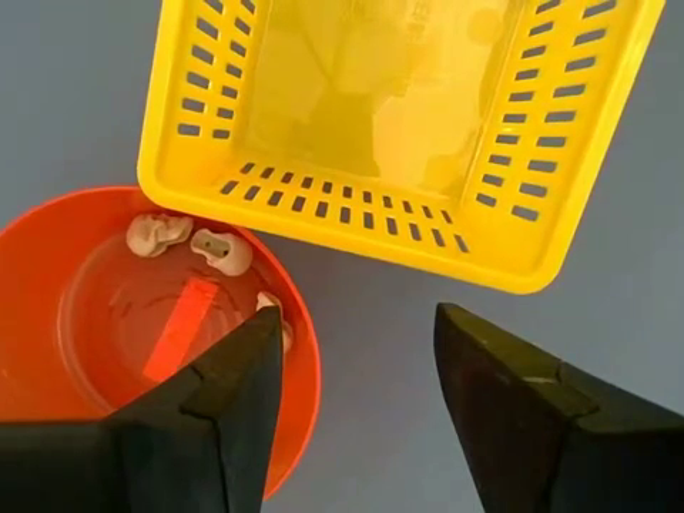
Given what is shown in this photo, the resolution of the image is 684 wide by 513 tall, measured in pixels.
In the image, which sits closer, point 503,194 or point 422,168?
point 503,194

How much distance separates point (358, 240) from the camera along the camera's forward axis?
4.78 inches

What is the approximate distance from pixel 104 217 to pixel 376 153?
0.099 meters

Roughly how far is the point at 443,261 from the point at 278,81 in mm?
90

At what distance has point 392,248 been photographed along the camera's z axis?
0.122 m

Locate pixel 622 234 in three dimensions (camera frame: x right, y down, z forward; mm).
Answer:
(104, -8, 179)

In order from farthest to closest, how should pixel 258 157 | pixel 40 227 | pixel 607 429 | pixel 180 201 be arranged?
pixel 258 157
pixel 40 227
pixel 180 201
pixel 607 429

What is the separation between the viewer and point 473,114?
0.167 meters

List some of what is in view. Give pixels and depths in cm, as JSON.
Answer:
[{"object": "round orange bowl", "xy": [7, 305], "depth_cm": 14.9}, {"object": "yellow slotted plastic basket", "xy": [485, 235], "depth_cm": 14.9}]

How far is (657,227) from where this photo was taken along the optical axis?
0.585ft

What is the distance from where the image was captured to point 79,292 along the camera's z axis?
17.6 centimetres

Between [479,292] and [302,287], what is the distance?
0.225 feet

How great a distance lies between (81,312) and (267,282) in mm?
77

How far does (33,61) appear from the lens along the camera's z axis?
0.537 ft

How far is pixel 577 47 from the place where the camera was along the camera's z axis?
13.0 cm

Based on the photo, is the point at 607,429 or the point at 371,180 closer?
the point at 607,429

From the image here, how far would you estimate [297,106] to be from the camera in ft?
0.542

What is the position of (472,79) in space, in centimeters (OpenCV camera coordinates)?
(4.5, -6.2, 16.5)
